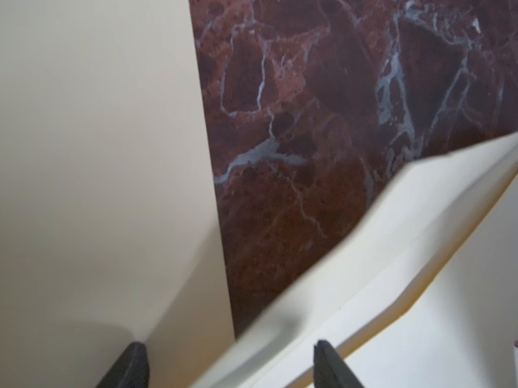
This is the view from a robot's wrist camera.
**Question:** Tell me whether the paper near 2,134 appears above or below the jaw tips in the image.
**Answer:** In the image, the paper near 2,134 is above the jaw tips.

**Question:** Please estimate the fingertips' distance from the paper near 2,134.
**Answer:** The gap is 92 mm.

